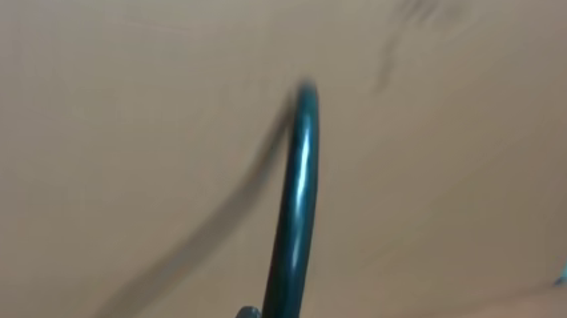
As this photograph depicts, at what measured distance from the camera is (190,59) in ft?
1.676

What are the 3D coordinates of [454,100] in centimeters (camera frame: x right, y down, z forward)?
(27.0, -9.2, 69.3)

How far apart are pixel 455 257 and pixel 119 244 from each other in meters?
0.650

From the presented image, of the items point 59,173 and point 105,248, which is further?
point 105,248

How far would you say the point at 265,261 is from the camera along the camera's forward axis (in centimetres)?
69.2

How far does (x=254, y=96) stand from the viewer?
1.847 feet

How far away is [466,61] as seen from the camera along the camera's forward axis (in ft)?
2.196

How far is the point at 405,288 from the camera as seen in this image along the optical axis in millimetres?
857

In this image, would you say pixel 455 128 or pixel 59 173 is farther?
pixel 455 128

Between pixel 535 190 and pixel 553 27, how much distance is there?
1.101 ft

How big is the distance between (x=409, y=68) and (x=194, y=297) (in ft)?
1.560

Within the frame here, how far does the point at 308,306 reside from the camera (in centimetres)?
77.5

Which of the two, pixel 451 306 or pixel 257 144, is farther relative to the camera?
pixel 451 306

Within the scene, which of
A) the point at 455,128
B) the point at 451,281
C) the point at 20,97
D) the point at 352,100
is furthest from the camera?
the point at 451,281

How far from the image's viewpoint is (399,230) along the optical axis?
780mm

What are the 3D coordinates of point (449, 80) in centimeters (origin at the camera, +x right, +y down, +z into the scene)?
(25.3, -12.0, 67.1)

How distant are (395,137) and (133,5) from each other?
42.0 centimetres

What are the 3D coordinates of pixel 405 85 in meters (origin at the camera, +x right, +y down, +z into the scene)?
(0.179, -0.107, 0.644)

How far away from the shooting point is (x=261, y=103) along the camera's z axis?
22.45 inches

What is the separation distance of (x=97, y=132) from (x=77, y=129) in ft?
0.072

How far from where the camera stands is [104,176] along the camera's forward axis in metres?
0.533

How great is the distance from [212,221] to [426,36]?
403 mm

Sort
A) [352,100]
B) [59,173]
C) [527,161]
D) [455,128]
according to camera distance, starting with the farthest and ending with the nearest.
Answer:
[527,161] → [455,128] → [352,100] → [59,173]
